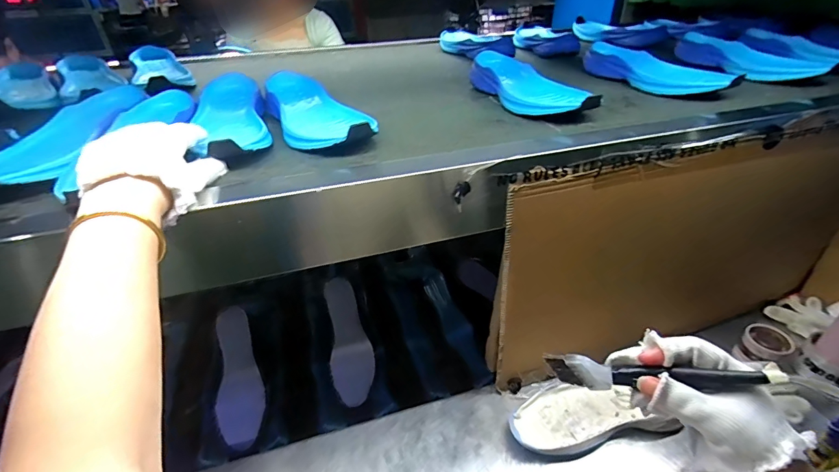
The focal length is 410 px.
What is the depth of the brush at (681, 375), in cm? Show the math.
Edge pixels: (548, 364), (788, 381)
Actual span across the view ≈ 19.1 cm
Span in pixels = √((788 − 548)² + (381 − 364)²) = 241 px
Depth = focal length × actual span ÷ span in pixels = 410 × 19.1 ÷ 241 = 32.5 cm
